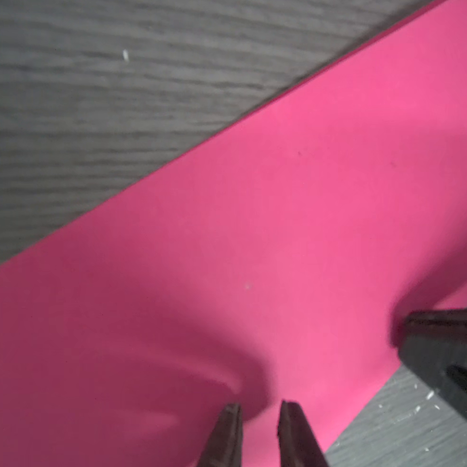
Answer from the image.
[request] In 3D, how far are the fingertips from the paper @ 284,204 in mm? Tell me briefly.
[reply] Around 61 mm to the paper @ 284,204.
